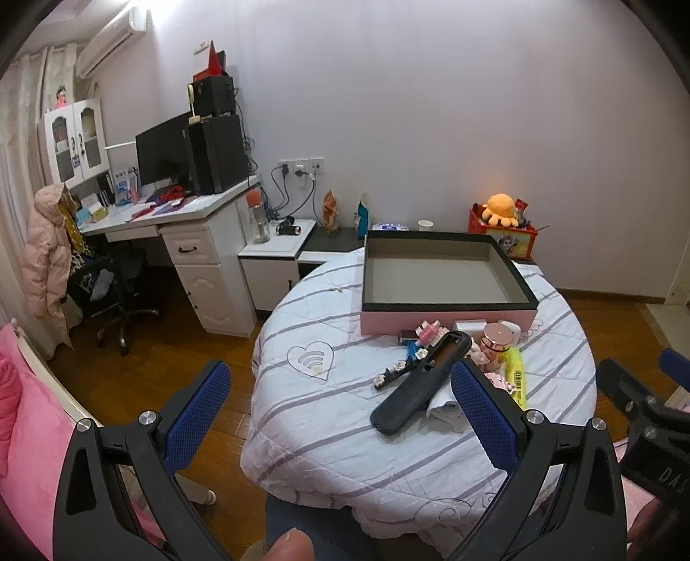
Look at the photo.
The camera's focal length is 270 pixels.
Input: Which one is closer up, the surface at (523, 284) or the surface at (386, 505)?
Output: surface at (386, 505)
Input: whats closer to the camera the surface at (481, 151) or the surface at (323, 477)
Output: surface at (323, 477)
Input: What's farther from the viewpoint: the surface at (288, 173) or the surface at (430, 373)?
Output: surface at (288, 173)
Input: In the actual world, the surface at (430, 373) is how far from the surface at (323, 477), in m?
Output: 0.167
Input: Estimate depth: the surface at (362, 469). (Unit: m)
Output: 0.227
Input: How distant is the surface at (386, 505) from the surface at (481, 151), in m?
Output: 1.419
